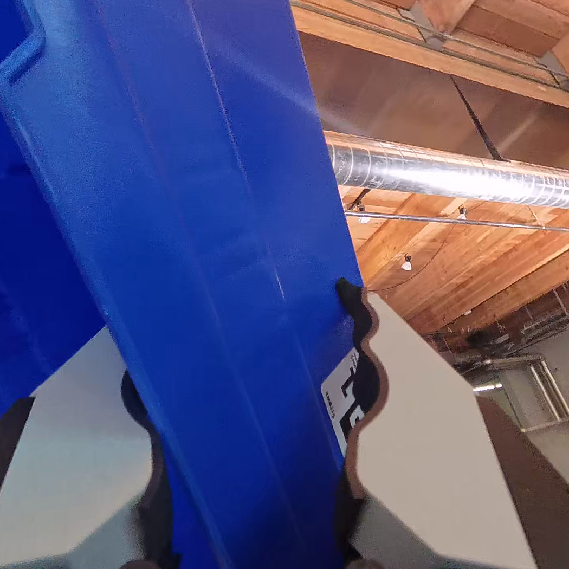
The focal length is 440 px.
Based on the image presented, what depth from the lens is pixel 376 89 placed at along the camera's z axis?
2853 mm

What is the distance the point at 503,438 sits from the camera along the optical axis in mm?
81

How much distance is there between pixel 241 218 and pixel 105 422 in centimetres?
5.4

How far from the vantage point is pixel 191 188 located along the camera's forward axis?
0.091 meters

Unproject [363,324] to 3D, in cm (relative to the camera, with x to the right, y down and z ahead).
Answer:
(2.2, 1.3, 12.5)

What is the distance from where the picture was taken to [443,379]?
96 millimetres

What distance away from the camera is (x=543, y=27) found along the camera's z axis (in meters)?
3.175

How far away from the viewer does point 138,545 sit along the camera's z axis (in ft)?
0.211

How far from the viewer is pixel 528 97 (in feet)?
9.685

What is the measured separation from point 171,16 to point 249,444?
0.091 metres

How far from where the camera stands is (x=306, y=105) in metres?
0.140

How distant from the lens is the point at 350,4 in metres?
2.478

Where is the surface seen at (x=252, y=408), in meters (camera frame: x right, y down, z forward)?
(-0.008, 0.029, 0.096)

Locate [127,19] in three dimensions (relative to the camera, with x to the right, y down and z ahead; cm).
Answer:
(-2.9, -4.7, 8.4)
